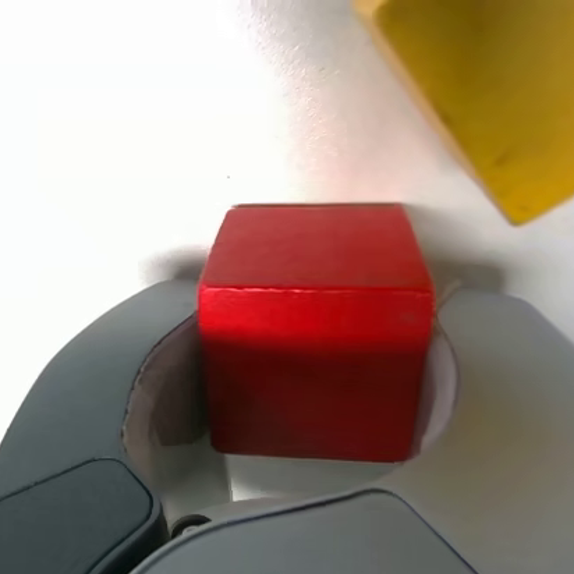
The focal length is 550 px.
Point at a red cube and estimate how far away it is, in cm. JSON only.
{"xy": [316, 296], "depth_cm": 9.1}
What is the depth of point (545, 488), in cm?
6.2
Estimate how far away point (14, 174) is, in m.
0.13
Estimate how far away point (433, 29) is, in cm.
7.2
